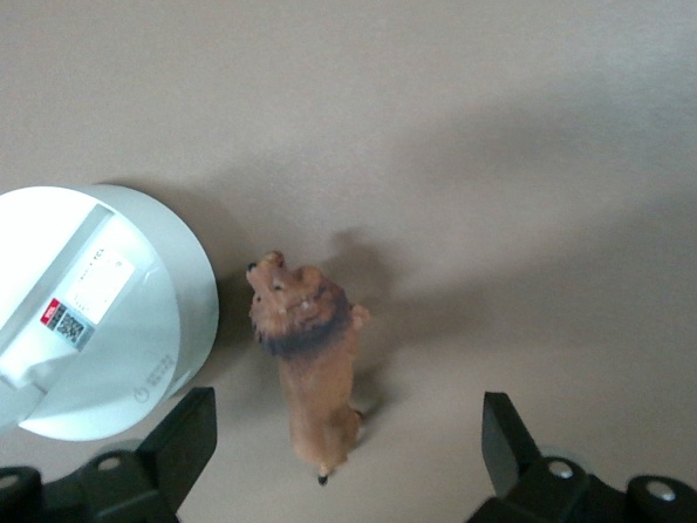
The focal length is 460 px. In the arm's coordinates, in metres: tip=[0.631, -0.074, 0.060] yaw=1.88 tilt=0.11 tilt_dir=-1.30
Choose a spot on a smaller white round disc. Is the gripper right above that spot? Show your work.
Smaller white round disc: pixel (104, 312)
Where the gripper would land: (372, 361)
Error right in the image ≈ -0.120 m
Error up in the image ≈ 0.031 m
Image right, in the arm's axes = (cos(yaw), sin(yaw)) = (cos(1.88), sin(1.88)) = (-0.304, 0.953)
Image up, in the arm's axes = (-sin(yaw), cos(yaw)) = (-0.953, -0.304)
Move = error right × image right + error up × image up = -0.120 × (-0.304, 0.953) + 0.031 × (-0.953, -0.304) = (0.007, -0.124) m
New position = tip + move = (0.631, -0.074) + (0.007, -0.124) = (0.638, -0.198) m
Distance to move = √(0.007² + (-0.124)²) = 0.124 m
Lined up (within 0.02 m)? 0.124 ≥ 0.02, so no
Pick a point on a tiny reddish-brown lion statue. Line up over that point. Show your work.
Tiny reddish-brown lion statue: pixel (307, 358)
Where the gripper would land: (372, 361)
Error right in the image ≈ -0.013 m
Error up in the image ≈ 0.024 m
Image right, in the arm's axes = (cos(yaw), sin(yaw)) = (cos(1.88), sin(1.88)) = (-0.304, 0.953)
Image up, in the arm's axes = (-sin(yaw), cos(yaw)) = (-0.953, -0.304)
Move = error right × image right + error up × image up = -0.013 × (-0.304, 0.953) + 0.024 × (-0.953, -0.304) = (-0.019, -0.020) m
New position = tip + move = (0.631, -0.074) + (-0.019, -0.020) = (0.612, -0.094) m
Distance to move = √((-0.019)² + (-0.020)²) = 0.028 m
Lined up to begin with (within 0.02 m)? 0.028 ≥ 0.02, so no
